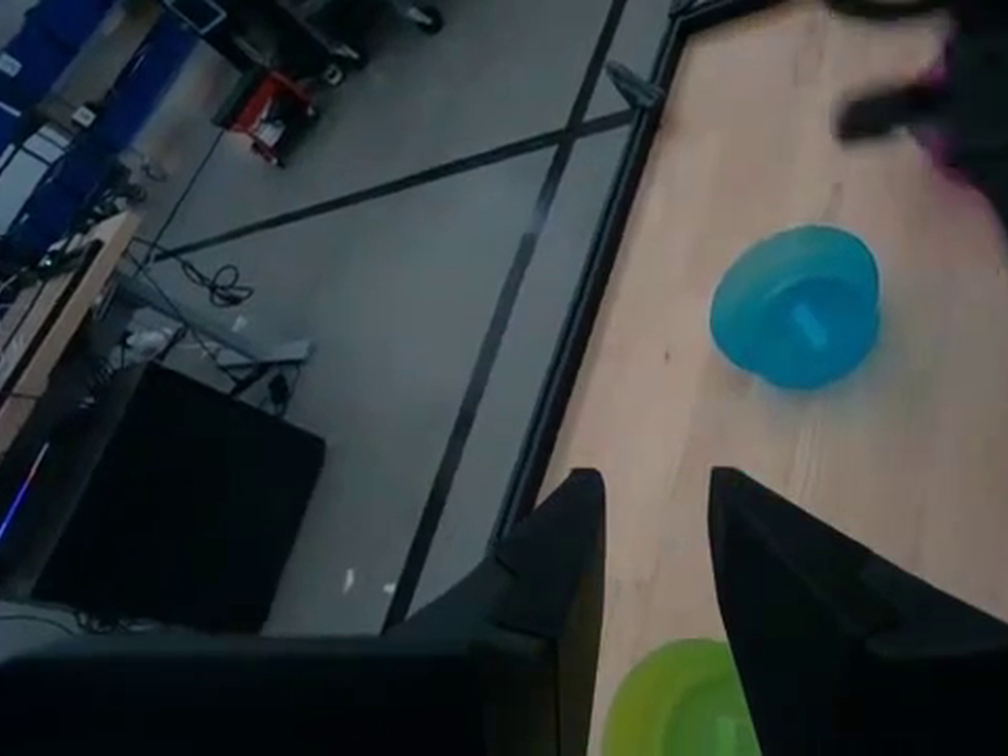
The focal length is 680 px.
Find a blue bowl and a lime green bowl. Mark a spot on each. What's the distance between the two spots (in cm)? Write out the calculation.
Blue bowl: at (794, 318), depth: about 50.0 cm
Lime green bowl: at (677, 710), depth: about 41.6 cm
Gap across the image: about 26.7 cm
Depth gap = 50.0 - 41.6 = 8.4 cm
Distance = sqrt(gap across the image^2 + depth gap^2) = sqrt(26.7^2 + 8.4^2) = 28.0 cm
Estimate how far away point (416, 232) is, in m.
2.322
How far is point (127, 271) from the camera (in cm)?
207.8
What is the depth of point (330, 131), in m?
3.192
